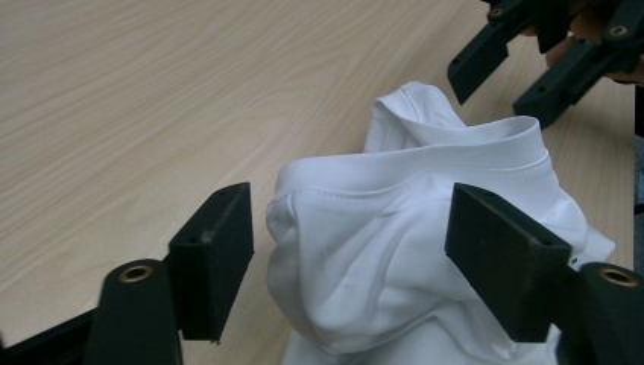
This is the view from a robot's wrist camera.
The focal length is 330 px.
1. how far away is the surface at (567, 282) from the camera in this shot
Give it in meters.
0.064 meters
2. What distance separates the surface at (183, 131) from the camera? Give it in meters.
0.220 meters
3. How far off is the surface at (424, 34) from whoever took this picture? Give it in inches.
12.9 inches
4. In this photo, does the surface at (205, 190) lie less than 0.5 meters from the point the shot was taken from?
Yep
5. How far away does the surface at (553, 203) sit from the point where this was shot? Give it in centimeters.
12.1 centimeters
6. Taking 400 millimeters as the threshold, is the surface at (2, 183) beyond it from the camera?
Nope
